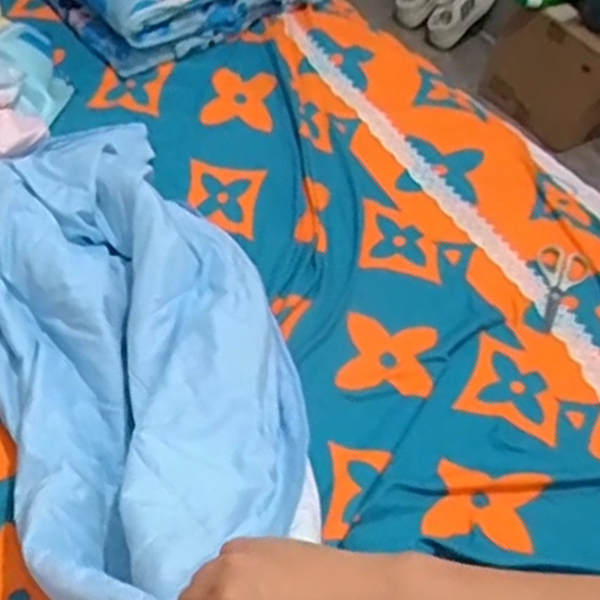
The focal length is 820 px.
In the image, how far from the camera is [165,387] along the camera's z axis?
0.96 meters

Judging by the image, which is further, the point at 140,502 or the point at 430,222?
the point at 430,222

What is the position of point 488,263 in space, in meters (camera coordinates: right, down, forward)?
(0.291, -0.055, 1.332)

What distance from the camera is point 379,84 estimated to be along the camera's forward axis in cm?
156.5

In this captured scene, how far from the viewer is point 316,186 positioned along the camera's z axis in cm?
137.2

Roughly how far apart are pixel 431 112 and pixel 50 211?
0.73 meters

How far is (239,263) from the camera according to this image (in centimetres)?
115.0

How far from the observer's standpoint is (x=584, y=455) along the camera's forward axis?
3.696 feet

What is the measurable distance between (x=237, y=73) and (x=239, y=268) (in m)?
0.54

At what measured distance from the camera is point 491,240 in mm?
1363

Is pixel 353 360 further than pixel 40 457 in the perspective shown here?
Yes

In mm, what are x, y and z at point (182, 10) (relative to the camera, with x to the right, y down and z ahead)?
(-211, -510, 1477)

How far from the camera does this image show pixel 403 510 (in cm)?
101.0

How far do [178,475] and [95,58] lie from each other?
1003 millimetres

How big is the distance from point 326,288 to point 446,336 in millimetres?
186

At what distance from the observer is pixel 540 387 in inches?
46.98

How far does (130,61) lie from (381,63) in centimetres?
47.2

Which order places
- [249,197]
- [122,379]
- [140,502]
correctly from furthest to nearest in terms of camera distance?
[249,197], [122,379], [140,502]

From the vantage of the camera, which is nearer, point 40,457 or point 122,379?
point 40,457

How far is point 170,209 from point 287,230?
0.707 ft

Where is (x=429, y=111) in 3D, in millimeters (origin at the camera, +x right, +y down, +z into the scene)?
(224, -332, 1515)

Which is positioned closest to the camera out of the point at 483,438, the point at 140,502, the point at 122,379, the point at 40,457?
the point at 140,502

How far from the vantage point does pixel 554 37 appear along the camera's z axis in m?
2.29
